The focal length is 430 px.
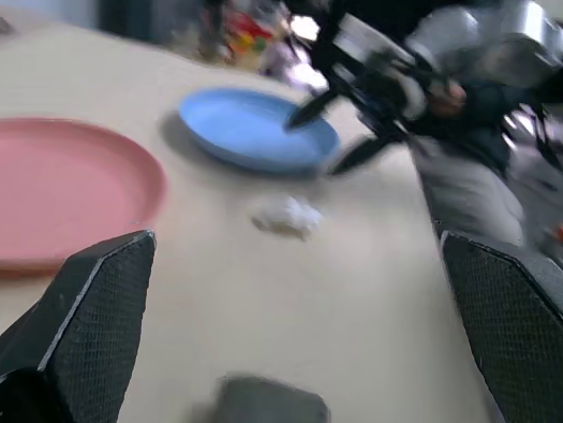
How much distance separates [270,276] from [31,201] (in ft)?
0.624

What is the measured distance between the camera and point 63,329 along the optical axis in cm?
5.9

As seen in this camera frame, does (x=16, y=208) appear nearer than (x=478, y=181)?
Yes

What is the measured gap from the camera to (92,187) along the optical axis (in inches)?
13.35

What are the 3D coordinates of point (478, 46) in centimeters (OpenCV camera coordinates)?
(16.5, -13.9, 35.7)

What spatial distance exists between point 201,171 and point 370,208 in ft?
0.559

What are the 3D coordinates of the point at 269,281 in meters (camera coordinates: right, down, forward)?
(-0.009, 0.051, 0.307)

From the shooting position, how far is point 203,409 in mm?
217

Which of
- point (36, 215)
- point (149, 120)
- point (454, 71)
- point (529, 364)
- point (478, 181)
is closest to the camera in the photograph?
point (529, 364)

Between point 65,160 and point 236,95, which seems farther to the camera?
point 236,95

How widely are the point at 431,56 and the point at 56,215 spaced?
13.11 inches

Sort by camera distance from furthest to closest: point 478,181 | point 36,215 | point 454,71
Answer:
point 478,181 → point 454,71 → point 36,215

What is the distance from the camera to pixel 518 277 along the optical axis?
0.244 feet

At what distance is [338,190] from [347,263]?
11.0 centimetres

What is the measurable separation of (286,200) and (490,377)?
304 mm

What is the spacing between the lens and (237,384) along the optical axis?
0.208m

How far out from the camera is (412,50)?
368mm

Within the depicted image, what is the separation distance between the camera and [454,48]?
363 mm

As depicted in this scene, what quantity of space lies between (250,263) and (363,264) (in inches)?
3.75

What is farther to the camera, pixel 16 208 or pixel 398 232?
pixel 398 232

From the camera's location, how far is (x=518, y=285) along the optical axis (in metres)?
0.074

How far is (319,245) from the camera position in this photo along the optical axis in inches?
13.98

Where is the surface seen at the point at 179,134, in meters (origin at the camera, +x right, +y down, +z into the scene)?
(-0.111, -0.084, 0.454)
